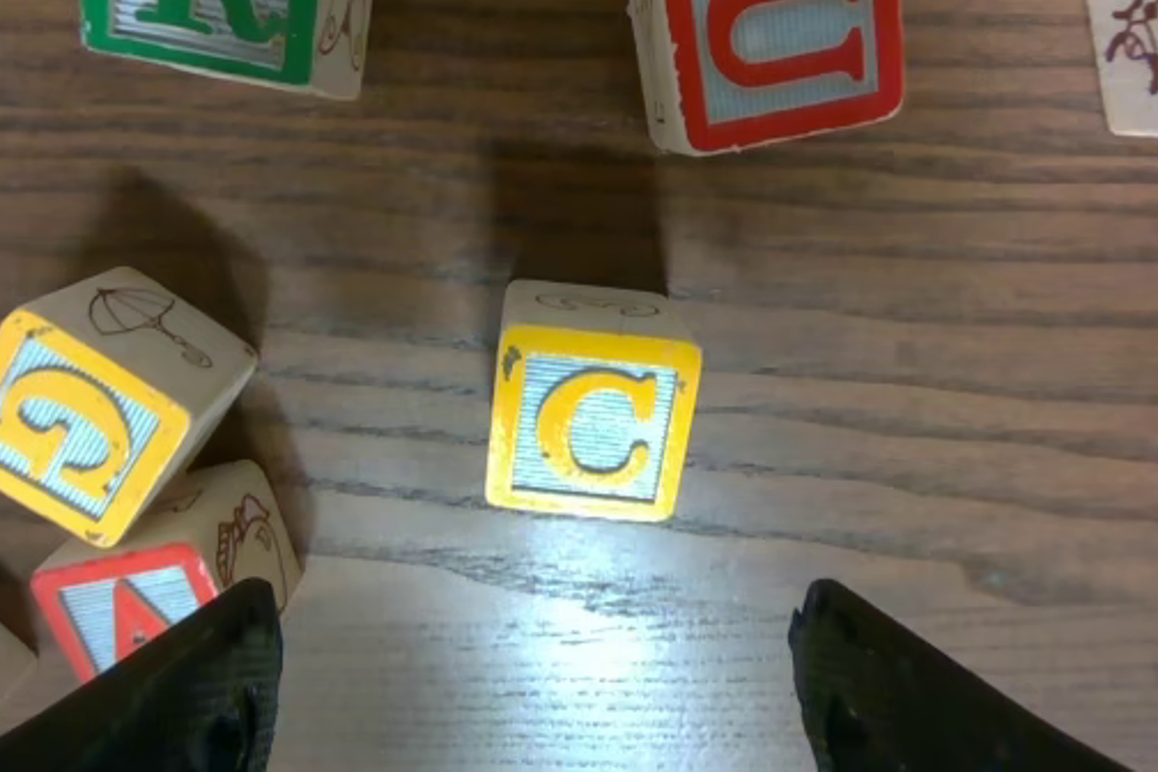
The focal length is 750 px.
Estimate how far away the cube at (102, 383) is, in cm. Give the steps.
Physical size ≈ 4.1 cm
Opposite edges: (23, 502), (165, 290)
Apparent size = √((165 − 23)² + (502 − 290)²) = 255 px
Distance from the camera = focal length × physical size ÷ apparent size = 750 × 4.1 ÷ 255 = 12.1 cm
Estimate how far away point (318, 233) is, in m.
0.133
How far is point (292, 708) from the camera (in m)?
0.167
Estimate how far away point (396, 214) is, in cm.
13.2
